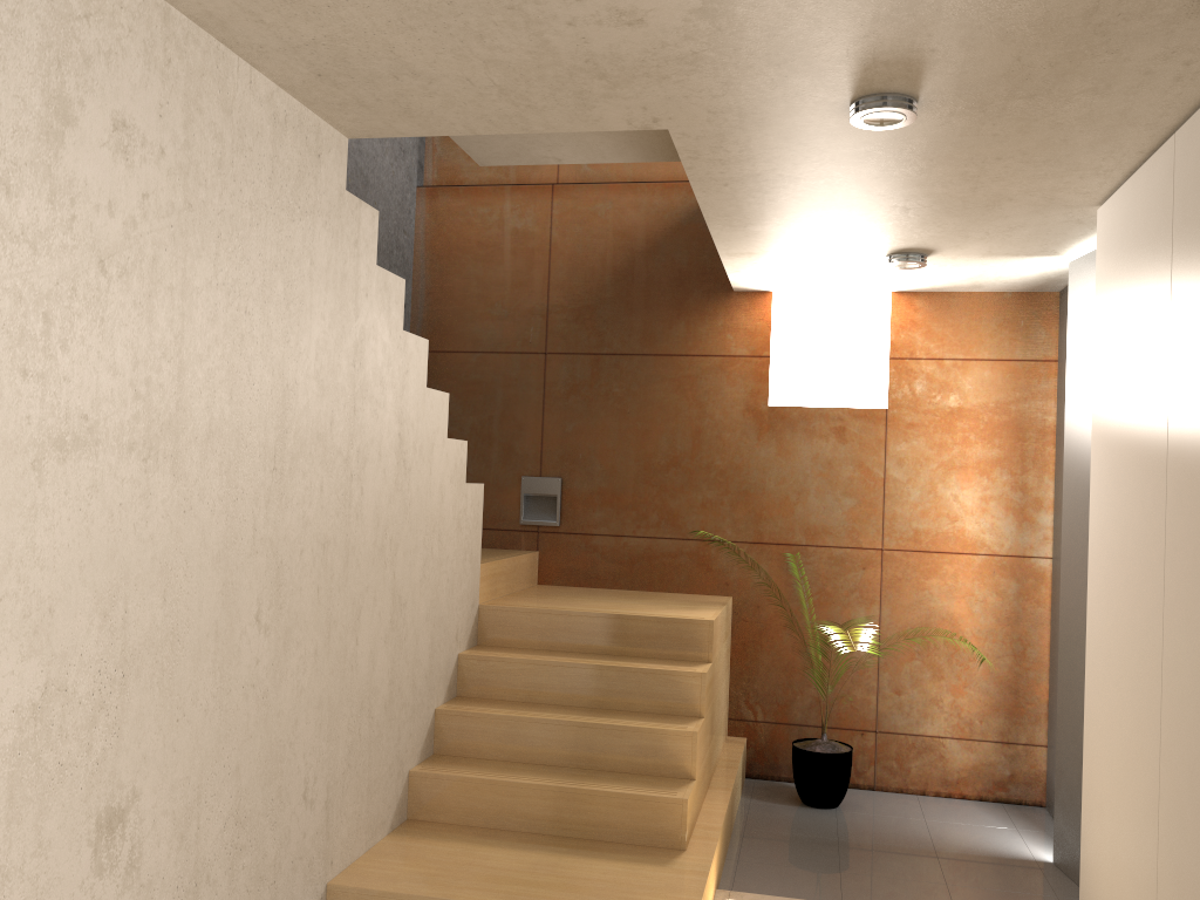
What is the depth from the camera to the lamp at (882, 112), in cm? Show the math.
Edge pixels: (849, 111), (916, 111)
True size across the line of sight ~ 17.9 cm
Size in the image = 916 - 849 = 67 px
Focal length ~ 1040 px
Depth = focal length * true size / size in the image = 1040 * 17.9 / 67 = 277.9 cm
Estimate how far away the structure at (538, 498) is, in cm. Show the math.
Edge pixels: (540, 476), (540, 525)
True size across the line of sight ~ 26.4 cm
Size in the image = 525 - 476 = 49 px
Depth = focal length * true size / size in the image = 1040 * 26.4 / 49 = 560.3 cm
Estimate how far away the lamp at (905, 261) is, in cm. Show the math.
Edge pixels: (887, 259), (927, 259)
True size across the line of sight ~ 17.2 cm
Size in the image = 927 - 887 = 40 px
Depth = focal length * true size / size in the image = 1040 * 17.2 / 40 = 447.2 cm
